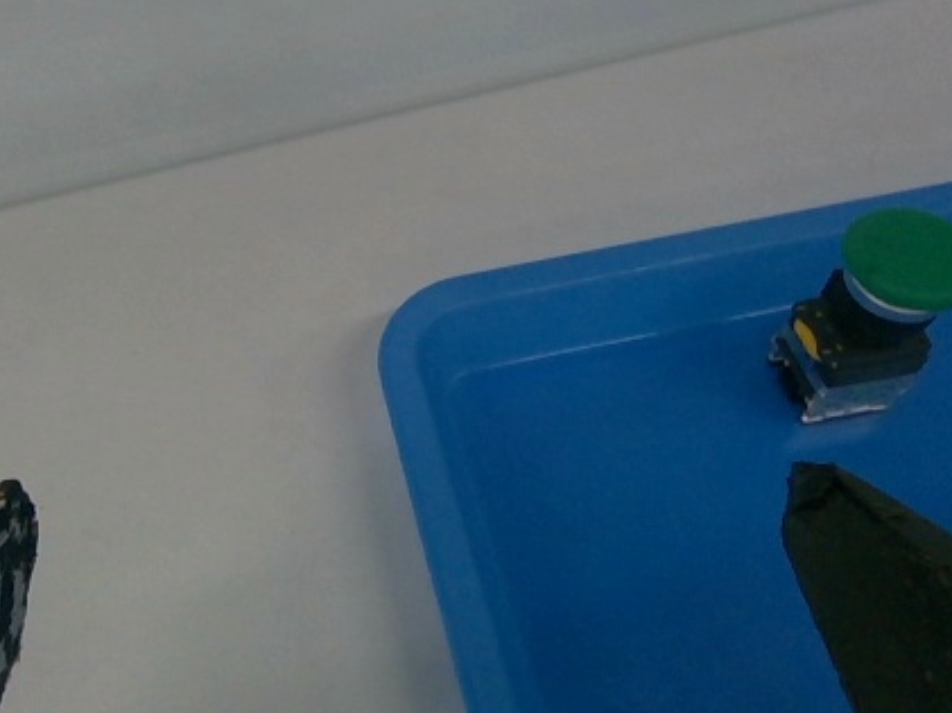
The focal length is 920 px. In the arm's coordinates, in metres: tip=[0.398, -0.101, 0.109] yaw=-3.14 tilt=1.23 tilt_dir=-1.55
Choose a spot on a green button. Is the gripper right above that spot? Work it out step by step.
Green button: at (910, 261)
Where the gripper would land: below the image
Gap right in the image ≈ 0.150 m
Gap up in the image ≈ 0.134 m
Image right, in the arm's axes = (cos(yaw), sin(yaw)) = (cos(-3.14), sin(-3.14)) = (-1.000, -0.002)
Image up, in the arm's axes = (-sin(yaw), cos(yaw)) = (0.002, -1.000)
Move = gap right × image right + gap up × image up = 0.150 × (-1.000, -0.002) + 0.134 × (0.002, -1.000) = (-0.150, -0.134) m
Goal = tip + move = (0.398, -0.101) + (-0.150, -0.134) = (0.248, -0.235) m
Length of the move = √((-0.150)² + (-0.134)²) = 0.201 m
Lined up (within 0.02 m)? 0.201 ≥ 0.02, so no
